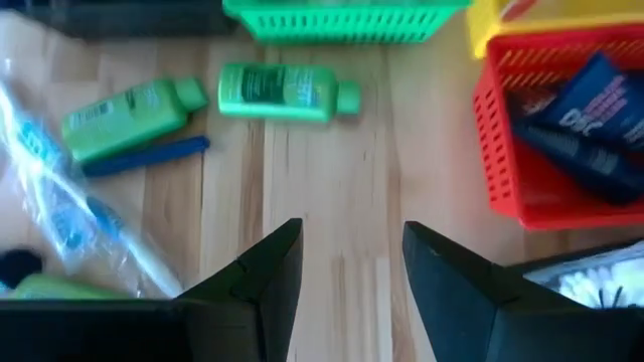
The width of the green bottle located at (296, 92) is 3.6 centimetres.
